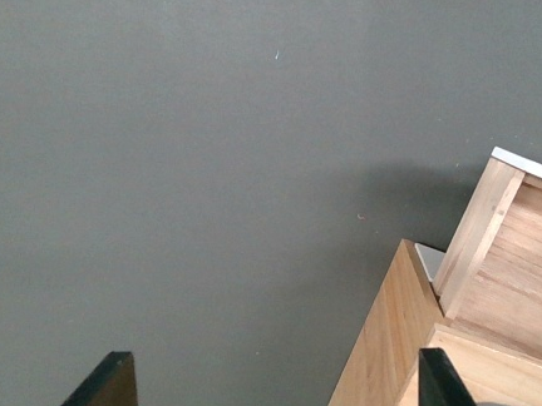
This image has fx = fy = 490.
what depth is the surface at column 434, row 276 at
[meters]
0.469 meters
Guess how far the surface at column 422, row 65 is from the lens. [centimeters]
51.1 centimeters
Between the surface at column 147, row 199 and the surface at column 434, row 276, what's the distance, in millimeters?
343 millimeters
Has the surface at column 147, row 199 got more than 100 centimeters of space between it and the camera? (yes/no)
no
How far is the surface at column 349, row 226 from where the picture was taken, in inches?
22.5 inches
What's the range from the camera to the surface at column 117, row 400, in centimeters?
14.2 centimeters
